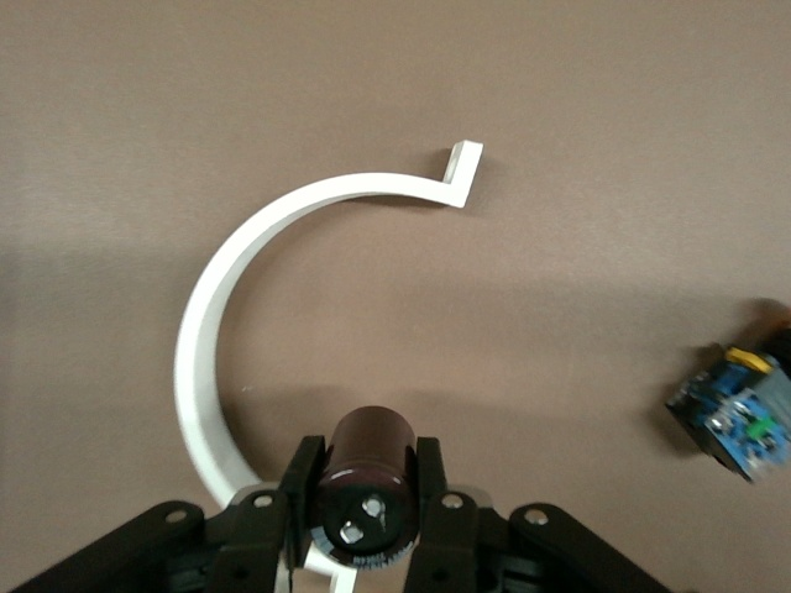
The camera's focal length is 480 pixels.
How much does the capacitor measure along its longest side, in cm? About 4.9 centimeters.
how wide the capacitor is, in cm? About 2.6 centimeters.
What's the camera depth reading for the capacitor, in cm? About 11.9 centimeters.
